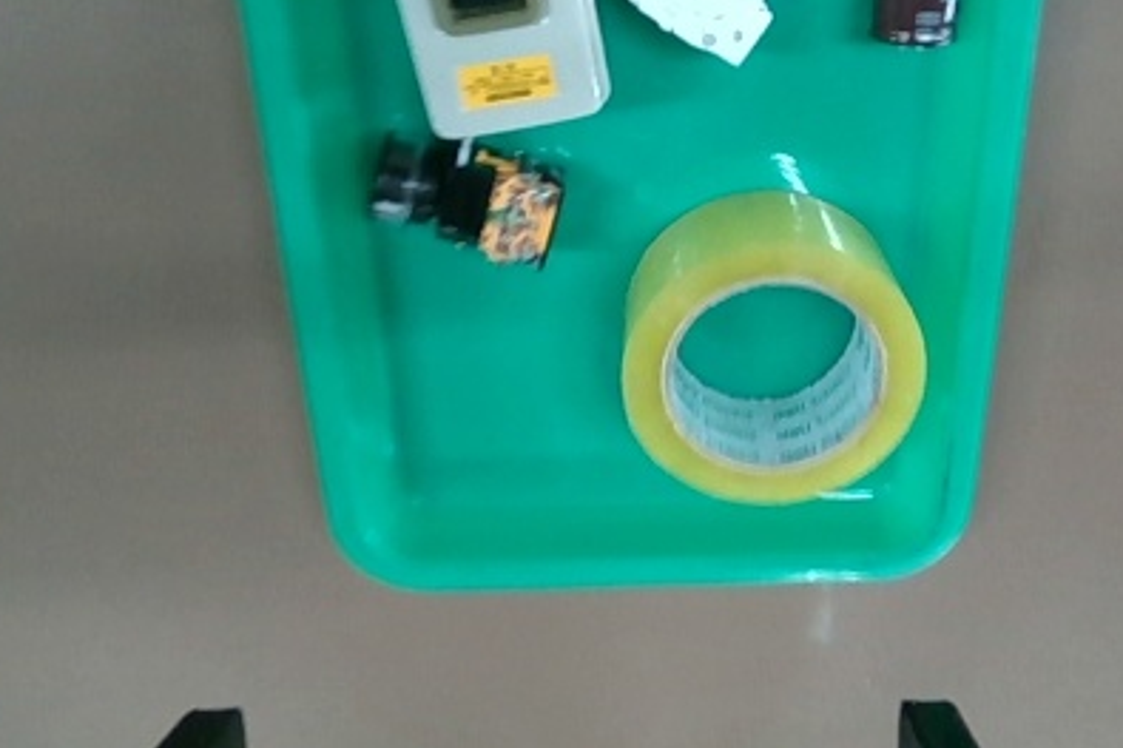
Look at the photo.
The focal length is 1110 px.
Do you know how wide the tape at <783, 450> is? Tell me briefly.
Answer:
Roughly 106 millimeters.
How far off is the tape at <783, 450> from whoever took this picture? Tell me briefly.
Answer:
Looks like 427 millimeters.
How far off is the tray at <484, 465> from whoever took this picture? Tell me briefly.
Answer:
Estimated at 471 millimeters.
